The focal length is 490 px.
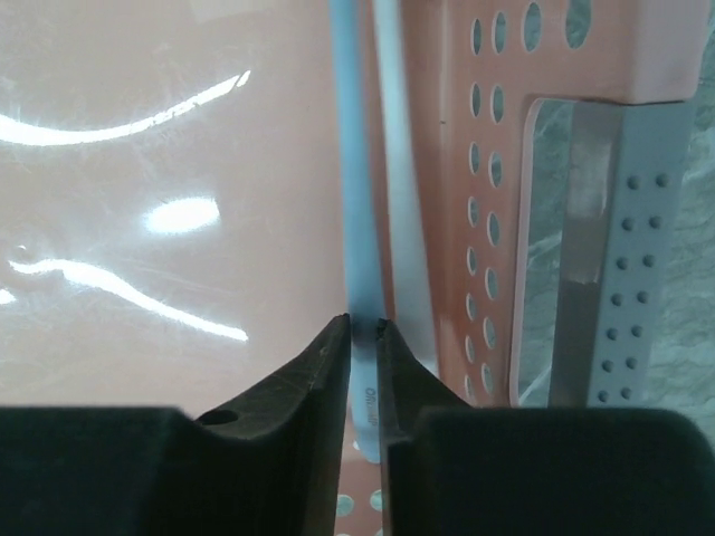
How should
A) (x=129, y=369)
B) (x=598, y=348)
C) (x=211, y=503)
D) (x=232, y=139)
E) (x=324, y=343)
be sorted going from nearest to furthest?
(x=211, y=503) < (x=598, y=348) < (x=324, y=343) < (x=232, y=139) < (x=129, y=369)

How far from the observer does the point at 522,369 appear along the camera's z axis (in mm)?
181

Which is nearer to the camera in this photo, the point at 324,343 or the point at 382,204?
the point at 324,343

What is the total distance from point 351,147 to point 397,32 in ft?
0.11

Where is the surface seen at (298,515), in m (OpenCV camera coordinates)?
(-0.008, 0.032, 0.063)

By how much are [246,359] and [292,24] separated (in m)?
0.11

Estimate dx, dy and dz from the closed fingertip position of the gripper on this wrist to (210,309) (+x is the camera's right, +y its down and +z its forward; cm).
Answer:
(-5.0, -0.4, 1.3)

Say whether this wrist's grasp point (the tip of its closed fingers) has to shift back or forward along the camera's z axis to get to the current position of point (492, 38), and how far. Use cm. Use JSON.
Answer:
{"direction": "back", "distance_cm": 4.4}

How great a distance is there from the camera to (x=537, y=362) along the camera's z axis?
180 millimetres

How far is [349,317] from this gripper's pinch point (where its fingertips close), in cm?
0.6

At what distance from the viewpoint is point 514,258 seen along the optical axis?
11.0 centimetres

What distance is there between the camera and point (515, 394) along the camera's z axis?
0.413 feet

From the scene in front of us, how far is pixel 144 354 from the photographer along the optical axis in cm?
16.8

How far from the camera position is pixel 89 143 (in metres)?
0.14

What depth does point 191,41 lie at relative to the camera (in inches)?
5.19

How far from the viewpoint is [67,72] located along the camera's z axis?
134 millimetres

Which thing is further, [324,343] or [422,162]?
[422,162]

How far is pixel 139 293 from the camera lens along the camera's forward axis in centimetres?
15.9

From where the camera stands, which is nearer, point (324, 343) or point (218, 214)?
point (324, 343)

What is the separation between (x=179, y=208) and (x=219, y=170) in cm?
1.8

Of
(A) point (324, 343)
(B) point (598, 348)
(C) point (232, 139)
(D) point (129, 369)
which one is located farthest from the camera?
(D) point (129, 369)

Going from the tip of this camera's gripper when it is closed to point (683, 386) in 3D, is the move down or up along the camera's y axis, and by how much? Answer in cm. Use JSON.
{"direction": "down", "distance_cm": 3.0}

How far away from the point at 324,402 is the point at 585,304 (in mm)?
48

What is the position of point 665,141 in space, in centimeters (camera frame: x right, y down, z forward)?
(4.3, -1.8, 6.6)

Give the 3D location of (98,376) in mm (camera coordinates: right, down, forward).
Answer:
(-89, 38, 171)

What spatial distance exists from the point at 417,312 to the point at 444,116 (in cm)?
6.4

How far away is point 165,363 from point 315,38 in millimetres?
116
